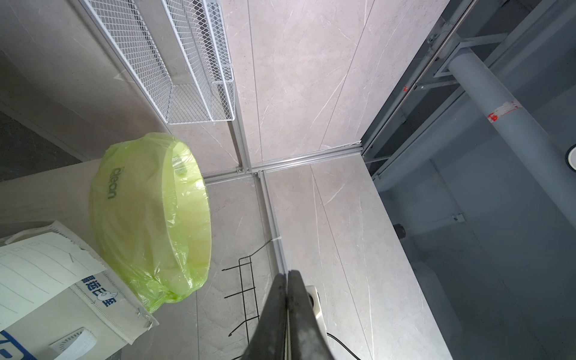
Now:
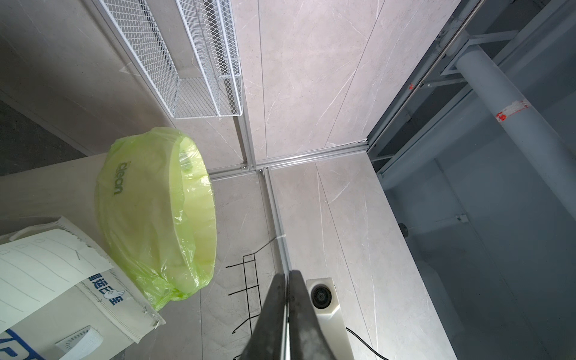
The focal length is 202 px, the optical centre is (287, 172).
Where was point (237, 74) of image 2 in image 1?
[229, 79]
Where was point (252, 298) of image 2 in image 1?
[248, 300]
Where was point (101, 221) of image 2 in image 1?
[95, 225]
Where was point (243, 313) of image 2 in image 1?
[239, 316]
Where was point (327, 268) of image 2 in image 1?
[322, 269]
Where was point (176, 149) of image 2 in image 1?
[169, 153]
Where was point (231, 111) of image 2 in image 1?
[224, 115]
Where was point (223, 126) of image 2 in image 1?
[217, 131]
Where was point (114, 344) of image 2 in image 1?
[108, 346]
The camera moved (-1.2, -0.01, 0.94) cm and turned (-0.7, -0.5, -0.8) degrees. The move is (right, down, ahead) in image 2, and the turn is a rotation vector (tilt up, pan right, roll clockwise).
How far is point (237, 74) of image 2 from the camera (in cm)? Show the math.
Same point in image 1: (229, 79)
Lens distortion: small, but non-square pixels can throw off triangulation
Depth ~ 42.8 cm
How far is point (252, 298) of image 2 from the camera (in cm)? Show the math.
Same point in image 1: (248, 300)
Lens distortion: small, but non-square pixels can throw off triangulation
Depth ~ 66.6 cm
